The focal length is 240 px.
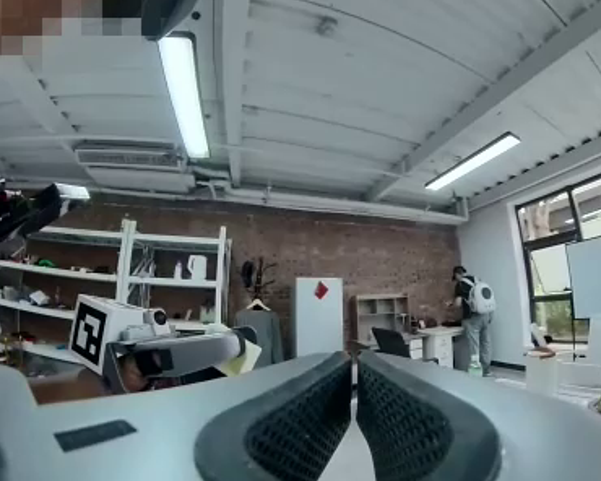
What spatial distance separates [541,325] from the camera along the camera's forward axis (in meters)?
2.484

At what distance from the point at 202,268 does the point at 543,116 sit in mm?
3829

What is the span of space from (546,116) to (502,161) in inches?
38.67

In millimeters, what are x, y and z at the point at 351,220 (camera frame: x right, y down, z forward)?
(764, -307, 3634)

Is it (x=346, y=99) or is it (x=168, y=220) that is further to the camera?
(x=168, y=220)

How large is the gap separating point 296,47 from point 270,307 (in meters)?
2.761

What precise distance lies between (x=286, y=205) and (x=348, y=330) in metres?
1.879

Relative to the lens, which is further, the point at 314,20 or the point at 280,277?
the point at 280,277

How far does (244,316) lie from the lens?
2.509m

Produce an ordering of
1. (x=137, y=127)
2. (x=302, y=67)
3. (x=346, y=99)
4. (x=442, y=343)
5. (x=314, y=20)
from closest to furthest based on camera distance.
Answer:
(x=314, y=20) < (x=302, y=67) < (x=346, y=99) < (x=137, y=127) < (x=442, y=343)

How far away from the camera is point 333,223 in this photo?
3.565 metres

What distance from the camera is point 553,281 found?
7.825ft

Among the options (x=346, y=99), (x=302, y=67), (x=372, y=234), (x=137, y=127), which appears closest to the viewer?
(x=302, y=67)

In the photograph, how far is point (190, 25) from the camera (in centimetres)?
127.0

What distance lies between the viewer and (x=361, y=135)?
234.9 centimetres

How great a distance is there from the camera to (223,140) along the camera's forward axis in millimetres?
2585

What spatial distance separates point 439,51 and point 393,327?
3.349 m

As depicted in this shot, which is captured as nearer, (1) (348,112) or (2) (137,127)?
(1) (348,112)

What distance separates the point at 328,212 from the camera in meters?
3.514

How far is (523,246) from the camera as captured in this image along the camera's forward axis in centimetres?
283.1

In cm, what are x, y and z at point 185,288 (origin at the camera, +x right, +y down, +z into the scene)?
(-140.2, 57.8, 295.3)

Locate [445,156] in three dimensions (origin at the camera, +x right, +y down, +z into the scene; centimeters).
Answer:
(172.2, -102.5, 252.3)

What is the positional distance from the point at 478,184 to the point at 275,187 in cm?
313.4
